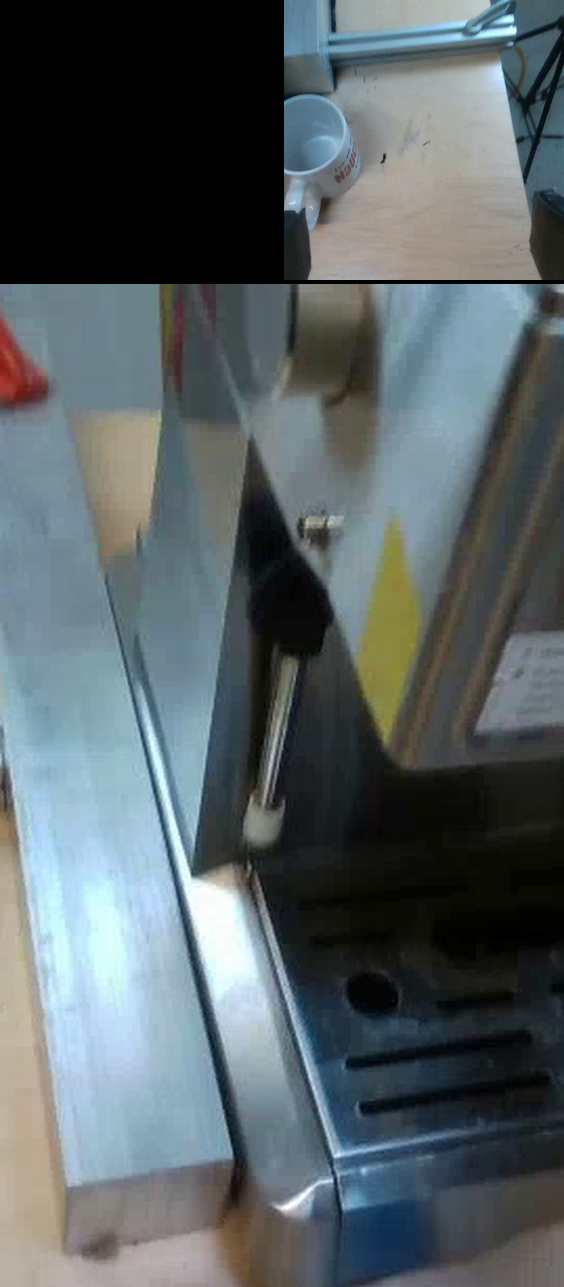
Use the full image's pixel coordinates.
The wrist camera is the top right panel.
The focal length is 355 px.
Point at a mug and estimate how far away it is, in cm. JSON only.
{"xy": [307, 142], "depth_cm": 41.9}
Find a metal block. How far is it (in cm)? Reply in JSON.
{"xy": [290, 46], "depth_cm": 39.6}
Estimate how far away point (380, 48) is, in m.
0.453
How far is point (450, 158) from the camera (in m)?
0.428
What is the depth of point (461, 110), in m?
0.451
